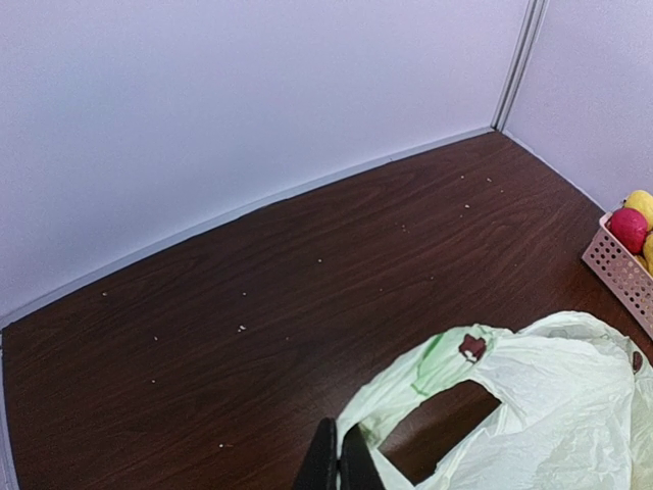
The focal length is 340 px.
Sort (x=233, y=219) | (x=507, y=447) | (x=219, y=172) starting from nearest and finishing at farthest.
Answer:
(x=507, y=447) → (x=219, y=172) → (x=233, y=219)

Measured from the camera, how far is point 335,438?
8.1 cm

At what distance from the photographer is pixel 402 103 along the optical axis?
0.578 metres

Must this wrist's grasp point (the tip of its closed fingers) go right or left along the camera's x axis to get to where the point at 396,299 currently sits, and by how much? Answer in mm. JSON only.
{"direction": "right", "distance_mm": 77}

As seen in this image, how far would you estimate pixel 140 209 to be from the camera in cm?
42.9

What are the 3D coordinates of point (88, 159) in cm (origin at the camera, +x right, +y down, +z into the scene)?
(-30.4, -11.7, 33.7)

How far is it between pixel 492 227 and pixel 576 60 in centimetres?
47.0

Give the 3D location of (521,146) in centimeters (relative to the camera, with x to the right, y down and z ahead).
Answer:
(45.5, -26.4, 72.5)

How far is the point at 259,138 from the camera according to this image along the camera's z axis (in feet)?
1.545

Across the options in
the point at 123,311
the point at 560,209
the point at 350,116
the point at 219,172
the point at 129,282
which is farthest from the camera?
the point at 560,209

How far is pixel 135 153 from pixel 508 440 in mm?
492

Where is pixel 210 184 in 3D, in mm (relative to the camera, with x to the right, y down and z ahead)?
(-182, -104, 474)

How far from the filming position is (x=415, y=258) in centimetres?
47.5

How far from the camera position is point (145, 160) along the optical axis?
388 mm

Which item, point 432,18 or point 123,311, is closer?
point 123,311

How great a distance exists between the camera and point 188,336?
37.7 centimetres

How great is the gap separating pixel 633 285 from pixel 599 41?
1.668 ft

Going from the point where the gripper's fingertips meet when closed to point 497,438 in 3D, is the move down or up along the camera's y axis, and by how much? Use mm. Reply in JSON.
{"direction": "down", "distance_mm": 79}

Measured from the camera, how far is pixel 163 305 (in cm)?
39.9

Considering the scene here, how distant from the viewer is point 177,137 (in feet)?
1.296

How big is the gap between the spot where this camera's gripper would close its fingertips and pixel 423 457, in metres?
0.277

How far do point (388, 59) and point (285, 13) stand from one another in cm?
20.2

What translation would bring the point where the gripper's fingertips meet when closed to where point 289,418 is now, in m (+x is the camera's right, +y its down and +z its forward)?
(-0.049, 0.116, 0.234)

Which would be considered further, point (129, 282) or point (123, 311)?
point (129, 282)

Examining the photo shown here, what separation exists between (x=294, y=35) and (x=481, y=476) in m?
0.507

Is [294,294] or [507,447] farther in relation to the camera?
[294,294]

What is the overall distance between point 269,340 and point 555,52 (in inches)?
32.50
